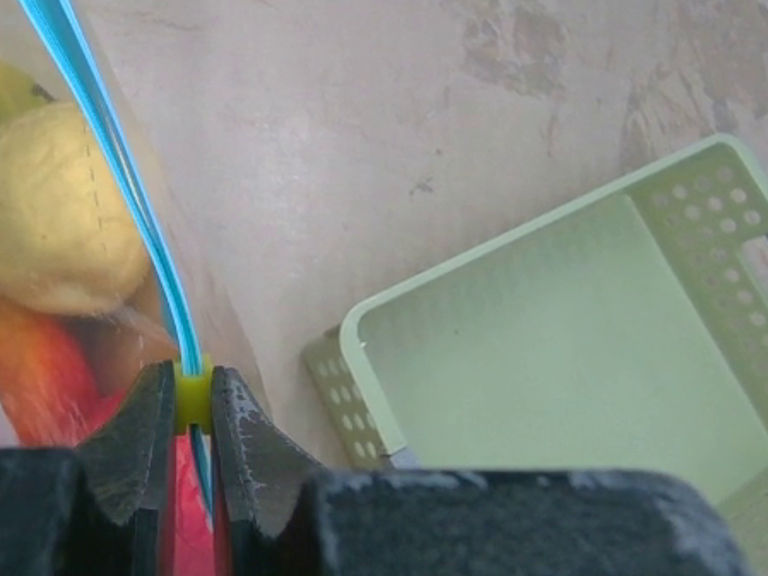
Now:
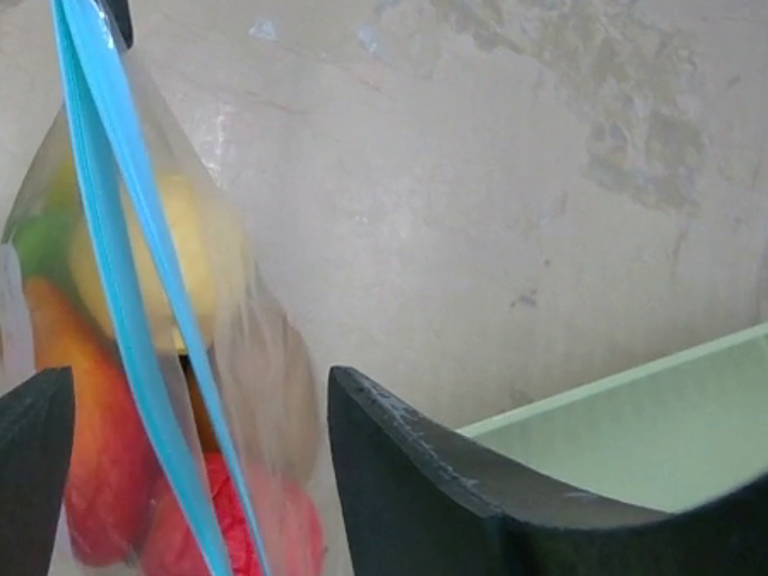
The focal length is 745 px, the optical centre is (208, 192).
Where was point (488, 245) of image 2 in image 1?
[383, 140]
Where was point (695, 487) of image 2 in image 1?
[587, 339]
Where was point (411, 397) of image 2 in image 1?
[327, 288]
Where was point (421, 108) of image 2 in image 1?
[307, 17]
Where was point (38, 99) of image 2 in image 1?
out of view
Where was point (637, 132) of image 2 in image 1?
[504, 27]
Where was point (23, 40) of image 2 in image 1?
out of view
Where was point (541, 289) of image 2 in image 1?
[435, 176]
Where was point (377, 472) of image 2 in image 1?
on the gripper
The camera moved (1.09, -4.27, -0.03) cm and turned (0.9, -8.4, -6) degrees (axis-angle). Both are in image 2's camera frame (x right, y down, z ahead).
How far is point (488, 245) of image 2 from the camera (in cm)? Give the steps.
Match in image 1: (383, 140)
Lens distortion: small
Without the rotation = (383, 140) rotated by (-0.9, 8.4, 6) degrees = (507, 175)
Parallax in y = 175 − 245 = -70 px
Pixels from centre = 175 − 192 = -17 px
Depth = (focal length × move down − pixels from centre × move ahead) ÷ parallax = (745 × (-4.27) − (-17) × (-0.03)) ÷ (-70) = (-3181.15 − 0.51) ÷ (-70) = -3181.66 ÷ (-70) = 45.5 cm
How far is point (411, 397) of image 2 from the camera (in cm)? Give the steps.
Match in image 1: (327, 288)
Lens distortion: small
Without the rotation = (327, 288) rotated by (-0.9, 8.4, 6) degrees = (431, 322)
Parallax in y = 322 − 397 = -75 px
Pixels from centre = 322 − 192 = 130 px
Depth = (focal length × move down − pixels from centre × move ahead) ÷ parallax = (745 × (-4.27) − 130 × (-0.03)) ÷ (-75) = (-3181.15 − (-3.9)) ÷ (-75) = -3177.25 ÷ (-75) = 42.4 cm
